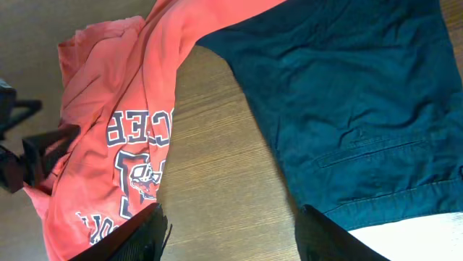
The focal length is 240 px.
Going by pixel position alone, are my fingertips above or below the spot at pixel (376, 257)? In the camera image, the fingertips are above the spot at pixel (376, 257).
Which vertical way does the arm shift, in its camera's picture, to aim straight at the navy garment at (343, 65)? Move the hand up.
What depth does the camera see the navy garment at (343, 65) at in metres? Roughly 0.31m.
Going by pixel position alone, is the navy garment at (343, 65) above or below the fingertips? In the picture, the navy garment at (343, 65) is above the fingertips.
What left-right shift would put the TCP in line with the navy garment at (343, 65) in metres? For the navy garment at (343, 65): 0.15m right.
